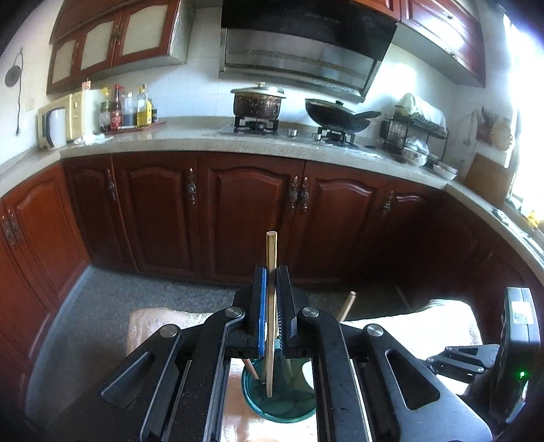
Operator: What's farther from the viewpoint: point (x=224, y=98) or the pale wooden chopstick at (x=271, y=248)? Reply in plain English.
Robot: Point (x=224, y=98) is the more distant one.
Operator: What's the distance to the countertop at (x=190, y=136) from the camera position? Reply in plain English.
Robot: Maybe 684mm.
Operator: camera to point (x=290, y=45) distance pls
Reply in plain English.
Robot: 813mm from the camera.
